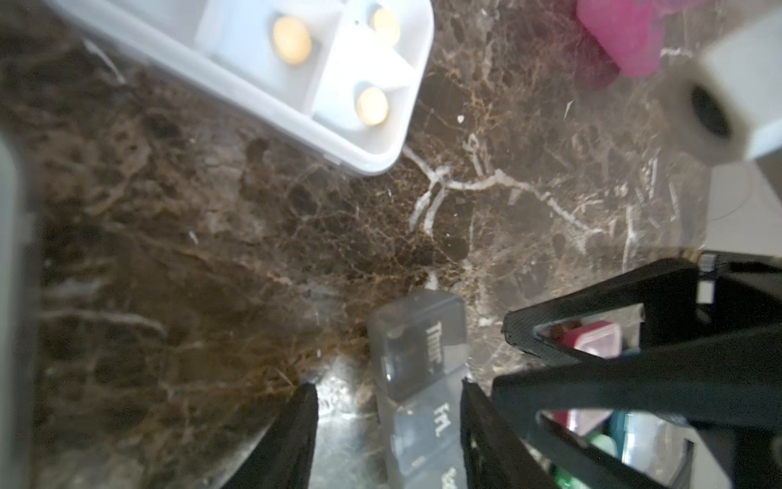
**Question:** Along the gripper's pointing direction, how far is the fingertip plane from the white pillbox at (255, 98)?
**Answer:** 0.7 inches

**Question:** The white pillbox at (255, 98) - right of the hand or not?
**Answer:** no

